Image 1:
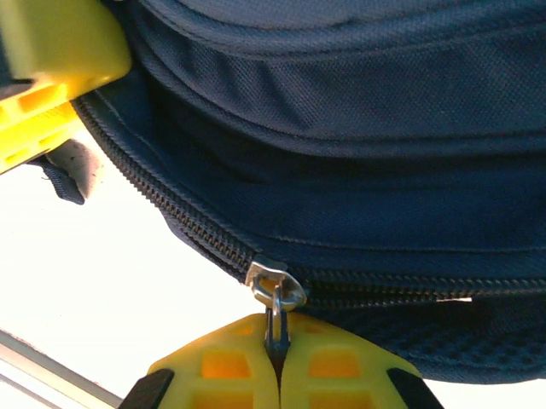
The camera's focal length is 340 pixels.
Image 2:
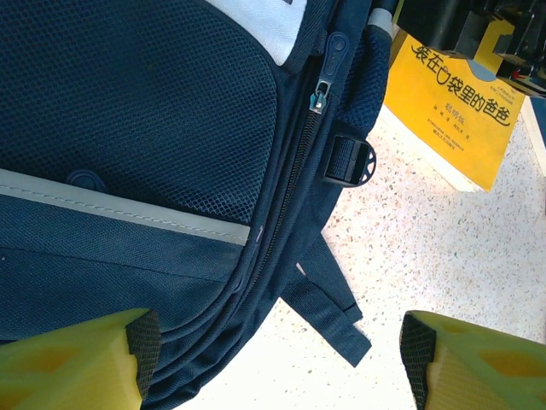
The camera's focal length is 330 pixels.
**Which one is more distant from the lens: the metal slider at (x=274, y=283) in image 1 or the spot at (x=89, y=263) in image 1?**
the spot at (x=89, y=263) in image 1

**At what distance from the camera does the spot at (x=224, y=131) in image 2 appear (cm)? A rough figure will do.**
16 centimetres

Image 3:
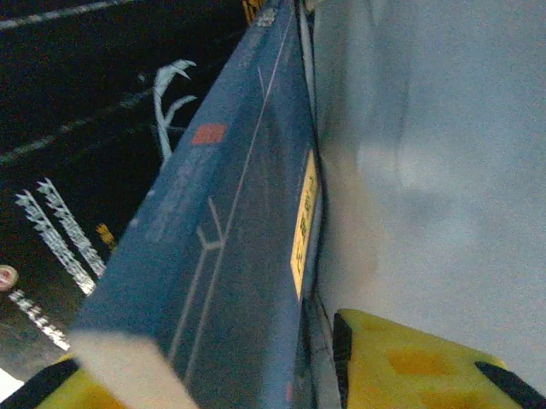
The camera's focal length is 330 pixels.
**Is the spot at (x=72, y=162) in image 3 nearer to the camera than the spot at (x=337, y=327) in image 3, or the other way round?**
the spot at (x=337, y=327) in image 3

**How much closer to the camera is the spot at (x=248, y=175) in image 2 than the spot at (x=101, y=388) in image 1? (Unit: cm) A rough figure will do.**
6 centimetres

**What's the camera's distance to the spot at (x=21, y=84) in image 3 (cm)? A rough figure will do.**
10 centimetres

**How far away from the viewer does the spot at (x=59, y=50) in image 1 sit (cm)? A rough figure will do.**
7 centimetres

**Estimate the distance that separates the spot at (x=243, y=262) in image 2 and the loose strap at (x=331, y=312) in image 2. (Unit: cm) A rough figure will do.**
12 centimetres

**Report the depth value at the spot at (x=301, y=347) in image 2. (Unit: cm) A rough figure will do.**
25 centimetres

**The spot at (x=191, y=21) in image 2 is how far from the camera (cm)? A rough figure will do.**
14 centimetres

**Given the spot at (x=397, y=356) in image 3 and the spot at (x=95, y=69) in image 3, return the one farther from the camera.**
the spot at (x=95, y=69) in image 3

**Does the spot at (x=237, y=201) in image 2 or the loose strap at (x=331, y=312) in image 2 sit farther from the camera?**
the loose strap at (x=331, y=312) in image 2

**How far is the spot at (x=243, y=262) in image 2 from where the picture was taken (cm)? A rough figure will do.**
16 centimetres

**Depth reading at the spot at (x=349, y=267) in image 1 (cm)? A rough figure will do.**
9 centimetres

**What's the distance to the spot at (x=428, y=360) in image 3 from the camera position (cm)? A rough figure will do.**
7 centimetres

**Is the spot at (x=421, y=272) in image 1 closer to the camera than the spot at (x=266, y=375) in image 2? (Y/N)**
Y

